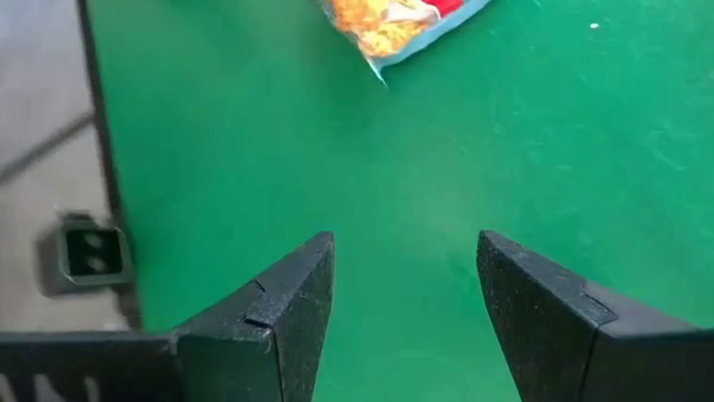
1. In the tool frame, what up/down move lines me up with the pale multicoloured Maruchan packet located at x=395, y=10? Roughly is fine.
Up: 3 inches.
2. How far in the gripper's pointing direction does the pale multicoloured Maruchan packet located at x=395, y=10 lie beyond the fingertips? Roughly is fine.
6 inches.
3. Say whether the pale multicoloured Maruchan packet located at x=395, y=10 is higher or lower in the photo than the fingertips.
Higher.
